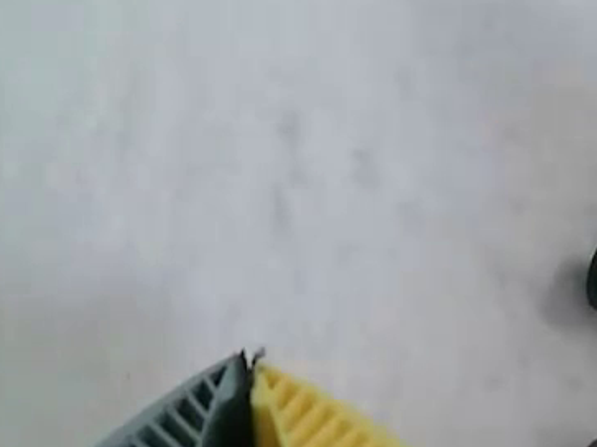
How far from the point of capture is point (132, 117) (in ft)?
0.680

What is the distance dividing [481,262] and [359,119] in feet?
0.166

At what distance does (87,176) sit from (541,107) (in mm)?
124

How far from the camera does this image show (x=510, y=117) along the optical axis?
20.1cm

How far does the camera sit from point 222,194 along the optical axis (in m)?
0.197

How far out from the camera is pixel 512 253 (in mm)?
188

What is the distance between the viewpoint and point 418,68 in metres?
0.208

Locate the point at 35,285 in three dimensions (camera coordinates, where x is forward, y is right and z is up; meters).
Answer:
(0.190, -0.067, -0.016)

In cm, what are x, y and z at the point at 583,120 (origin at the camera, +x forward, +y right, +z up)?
(20.0, 7.6, 2.7)

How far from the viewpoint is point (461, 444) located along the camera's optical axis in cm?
17.2

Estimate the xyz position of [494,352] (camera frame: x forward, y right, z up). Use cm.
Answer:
(18.0, 4.8, -3.1)

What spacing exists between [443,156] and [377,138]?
0.018m

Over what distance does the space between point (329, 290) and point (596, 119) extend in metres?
0.086

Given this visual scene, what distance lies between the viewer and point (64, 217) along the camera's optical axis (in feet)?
0.645

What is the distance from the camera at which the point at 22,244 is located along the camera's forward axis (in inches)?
7.66

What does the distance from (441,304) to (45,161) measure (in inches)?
4.43

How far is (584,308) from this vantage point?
0.601ft

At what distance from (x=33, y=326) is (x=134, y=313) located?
0.083 feet
